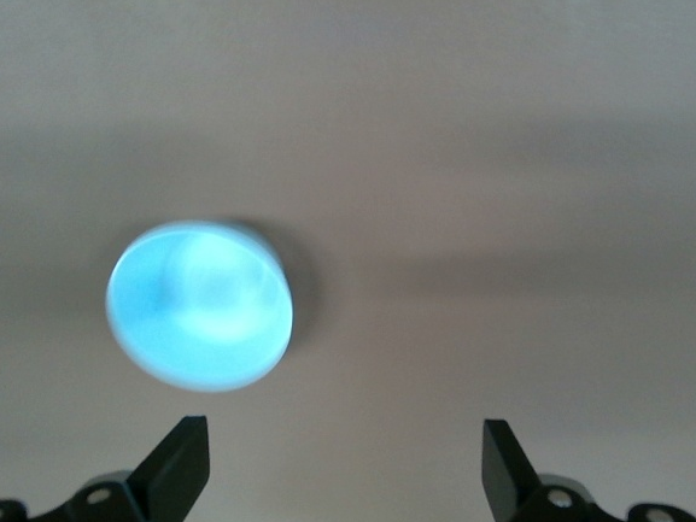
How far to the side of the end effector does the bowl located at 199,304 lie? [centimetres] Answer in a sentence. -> The lateral shift required before the jaws line up with the bowl located at 199,304 is 12.3 centimetres to the left.
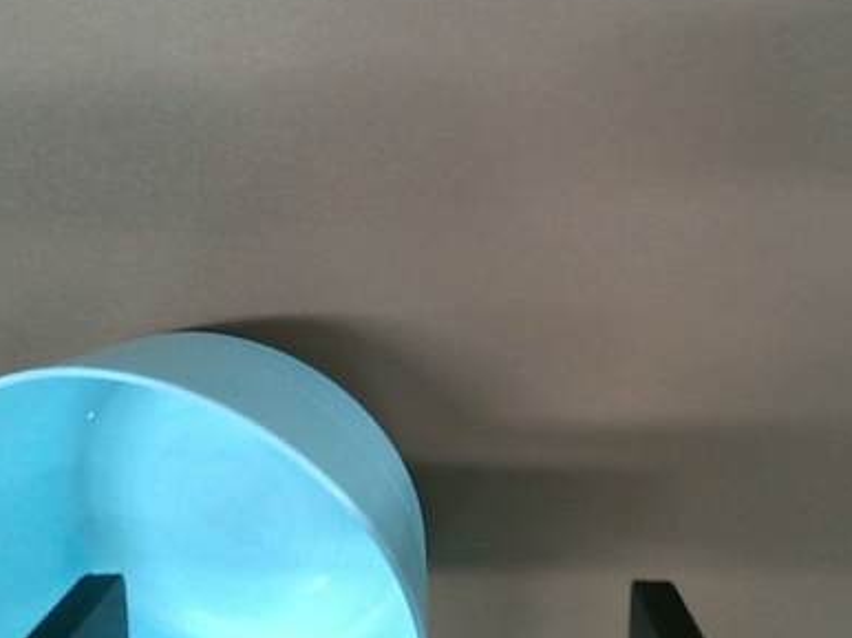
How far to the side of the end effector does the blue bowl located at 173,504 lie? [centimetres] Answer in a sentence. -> The lateral shift required before the jaws line up with the blue bowl located at 173,504 is 5.7 centimetres to the left.
